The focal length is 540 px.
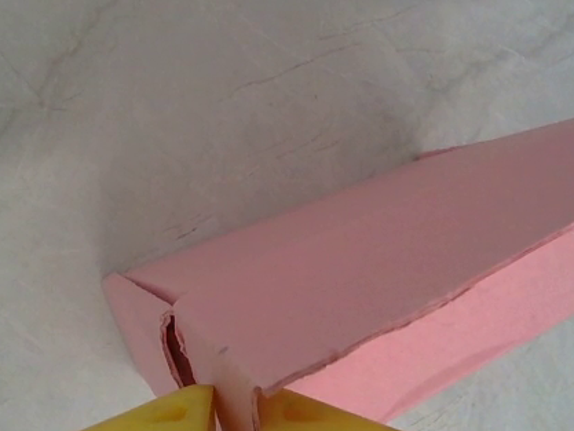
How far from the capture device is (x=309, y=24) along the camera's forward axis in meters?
0.233

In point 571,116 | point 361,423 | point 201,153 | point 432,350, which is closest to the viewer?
point 361,423

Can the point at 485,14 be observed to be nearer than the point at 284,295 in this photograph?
No

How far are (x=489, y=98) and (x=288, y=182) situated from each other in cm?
11.8

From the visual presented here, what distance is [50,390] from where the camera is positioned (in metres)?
0.186

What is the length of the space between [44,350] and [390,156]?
0.542 ft

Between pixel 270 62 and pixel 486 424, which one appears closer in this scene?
pixel 270 62

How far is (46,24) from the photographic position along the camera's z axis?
187 mm

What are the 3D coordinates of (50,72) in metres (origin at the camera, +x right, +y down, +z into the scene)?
(-0.086, -0.052, 0.187)

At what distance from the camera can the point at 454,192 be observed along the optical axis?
0.432 feet

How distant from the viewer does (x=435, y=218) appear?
0.118 m

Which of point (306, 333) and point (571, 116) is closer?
point (306, 333)

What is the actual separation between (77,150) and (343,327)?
143mm

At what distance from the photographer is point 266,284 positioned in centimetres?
10.2

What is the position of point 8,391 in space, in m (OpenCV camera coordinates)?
(-0.097, 0.062, 0.180)

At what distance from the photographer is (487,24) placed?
0.276 m

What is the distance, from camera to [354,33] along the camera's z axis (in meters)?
0.243

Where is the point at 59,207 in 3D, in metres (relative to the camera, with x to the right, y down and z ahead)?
(-0.082, -0.003, 0.188)

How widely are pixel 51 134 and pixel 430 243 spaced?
0.465ft

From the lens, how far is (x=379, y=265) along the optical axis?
0.102 m

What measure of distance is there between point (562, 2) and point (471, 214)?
23.8cm

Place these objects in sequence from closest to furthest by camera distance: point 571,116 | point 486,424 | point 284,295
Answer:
point 284,295 → point 486,424 → point 571,116
